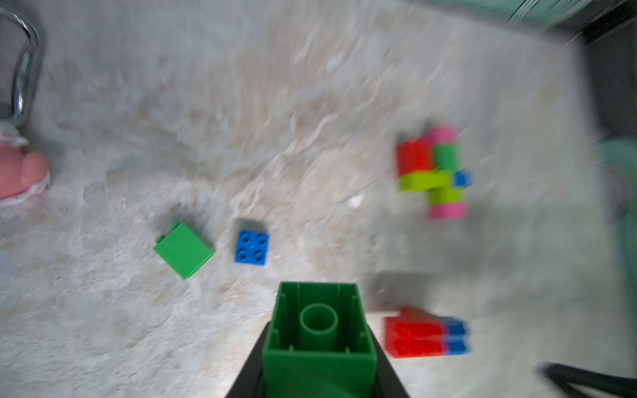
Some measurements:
Is the blue brick @ [251, 246] too wide to go between the gripper's fingers at their full opening of 1.4 centimetres? Yep
With the gripper camera fixed, should the loose green brick @ [183, 250] be shifted right or left to centre it horizontally? Right
